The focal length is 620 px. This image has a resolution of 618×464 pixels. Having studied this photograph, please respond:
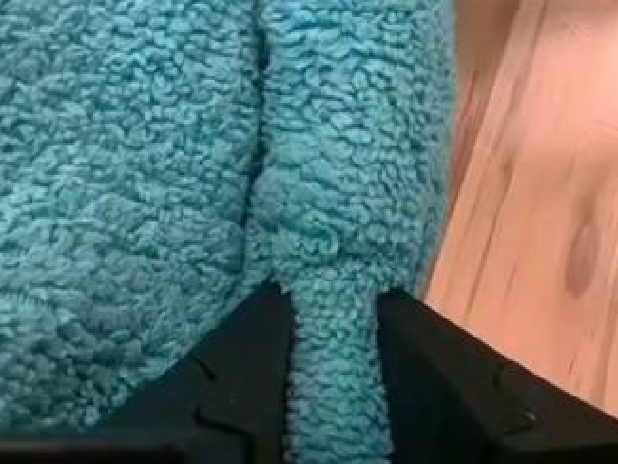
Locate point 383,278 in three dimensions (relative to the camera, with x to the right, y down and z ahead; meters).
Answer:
(0.012, 0.007, 0.100)

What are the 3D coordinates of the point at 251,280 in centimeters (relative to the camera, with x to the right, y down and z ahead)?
(-1.0, 0.8, 10.3)

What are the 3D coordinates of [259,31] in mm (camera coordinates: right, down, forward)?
(-9, -36, 109)

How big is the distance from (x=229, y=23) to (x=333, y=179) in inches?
1.32

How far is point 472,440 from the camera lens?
0.063 metres

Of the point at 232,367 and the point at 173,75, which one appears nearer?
the point at 232,367

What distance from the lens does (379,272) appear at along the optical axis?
0.100m

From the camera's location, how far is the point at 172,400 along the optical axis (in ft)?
0.211

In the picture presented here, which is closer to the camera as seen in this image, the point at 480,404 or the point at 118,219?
the point at 480,404

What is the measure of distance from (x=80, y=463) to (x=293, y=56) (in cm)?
8.4

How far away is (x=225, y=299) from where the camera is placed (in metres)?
0.104

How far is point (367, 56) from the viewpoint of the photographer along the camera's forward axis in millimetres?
104

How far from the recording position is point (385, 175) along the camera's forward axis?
10.2 centimetres

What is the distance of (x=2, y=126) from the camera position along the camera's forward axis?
0.288 ft

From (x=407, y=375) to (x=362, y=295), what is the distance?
0.019 meters

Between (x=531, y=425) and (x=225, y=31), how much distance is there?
3.05 inches

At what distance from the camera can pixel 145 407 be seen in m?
0.063

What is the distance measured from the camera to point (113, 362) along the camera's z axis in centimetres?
9.3

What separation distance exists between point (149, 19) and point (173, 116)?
0.054ft

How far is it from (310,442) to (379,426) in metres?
0.011

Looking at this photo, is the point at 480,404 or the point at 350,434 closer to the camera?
the point at 480,404
